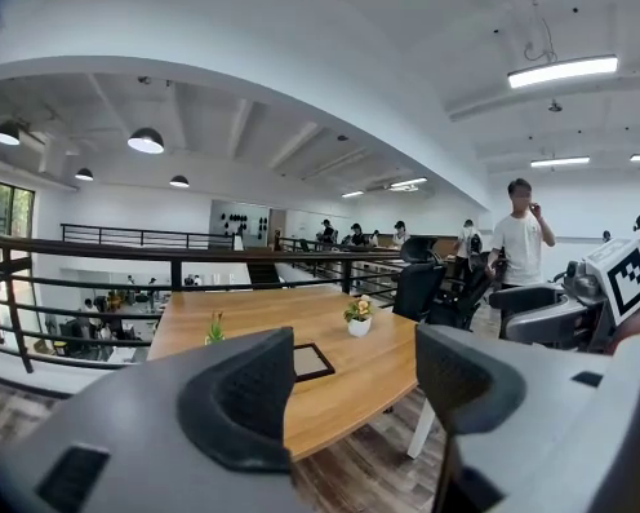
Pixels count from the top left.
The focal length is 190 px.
I need to know which of point [301, 326] and point [306, 397] is farther from the camera.
Point [301, 326]
Report the depth value at point [207, 135].
About 3.89 meters
What's the spatial distance between point [301, 326] and point [306, 397]?
About 0.37 meters
